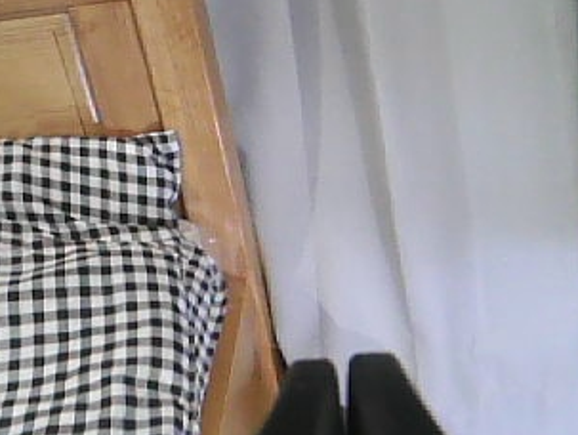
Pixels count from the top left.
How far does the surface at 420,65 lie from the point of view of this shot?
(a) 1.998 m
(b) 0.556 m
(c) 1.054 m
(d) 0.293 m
c
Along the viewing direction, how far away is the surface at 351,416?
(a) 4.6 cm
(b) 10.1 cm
b
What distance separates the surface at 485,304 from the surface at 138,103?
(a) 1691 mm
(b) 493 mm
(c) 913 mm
b
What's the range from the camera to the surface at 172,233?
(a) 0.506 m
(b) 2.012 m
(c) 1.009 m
c
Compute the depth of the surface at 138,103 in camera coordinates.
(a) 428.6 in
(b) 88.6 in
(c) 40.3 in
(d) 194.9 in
c
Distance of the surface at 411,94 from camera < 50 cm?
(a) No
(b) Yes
a
